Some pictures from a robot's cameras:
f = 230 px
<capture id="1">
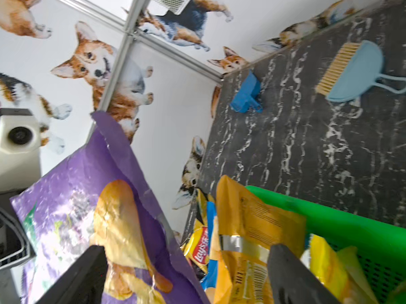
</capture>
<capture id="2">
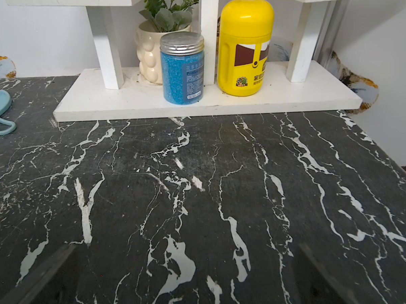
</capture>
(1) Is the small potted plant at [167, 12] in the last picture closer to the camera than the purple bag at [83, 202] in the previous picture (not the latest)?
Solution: no
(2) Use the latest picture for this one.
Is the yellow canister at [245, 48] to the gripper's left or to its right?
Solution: right
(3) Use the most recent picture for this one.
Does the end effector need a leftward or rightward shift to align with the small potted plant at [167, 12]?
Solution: left
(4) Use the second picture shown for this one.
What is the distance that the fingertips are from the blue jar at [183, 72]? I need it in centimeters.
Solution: 24.9 cm
